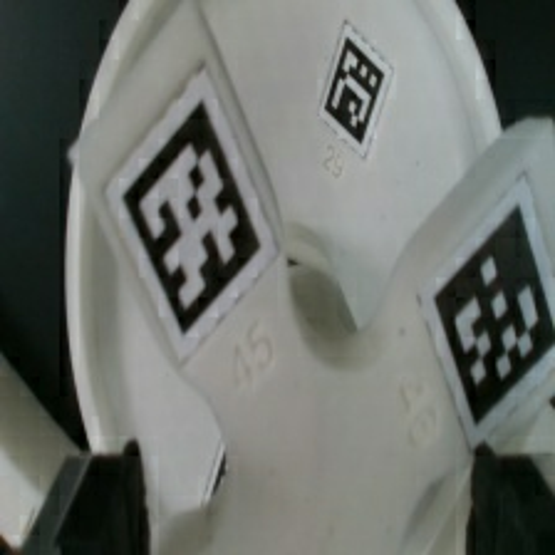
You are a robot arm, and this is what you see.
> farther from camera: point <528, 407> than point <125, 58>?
No.
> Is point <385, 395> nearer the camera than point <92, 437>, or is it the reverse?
Point <385, 395>.
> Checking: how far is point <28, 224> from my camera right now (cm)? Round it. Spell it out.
Nineteen centimetres.
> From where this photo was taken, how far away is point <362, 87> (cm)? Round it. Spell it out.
Eighteen centimetres.
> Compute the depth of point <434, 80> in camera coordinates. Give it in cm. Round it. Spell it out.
Eighteen centimetres.
